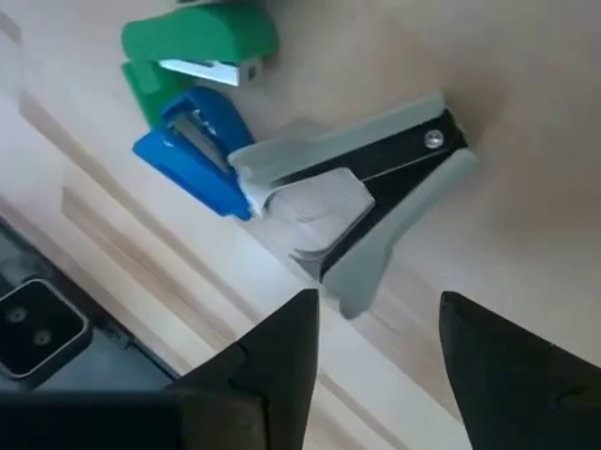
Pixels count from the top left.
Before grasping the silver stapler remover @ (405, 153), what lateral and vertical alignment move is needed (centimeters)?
Right: 0.4 centimetres / up: 4.0 centimetres
